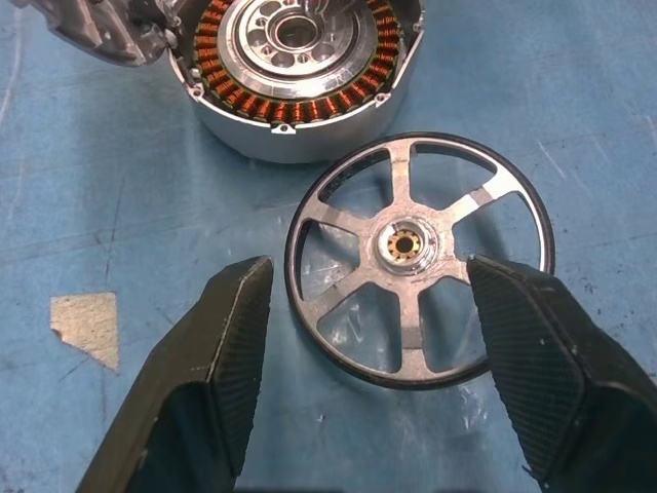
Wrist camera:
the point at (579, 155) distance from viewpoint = 160 mm
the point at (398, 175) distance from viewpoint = 135 mm
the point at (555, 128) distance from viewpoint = 163 mm
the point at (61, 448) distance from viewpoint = 134 mm
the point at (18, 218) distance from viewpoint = 158 mm
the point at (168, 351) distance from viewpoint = 66 mm
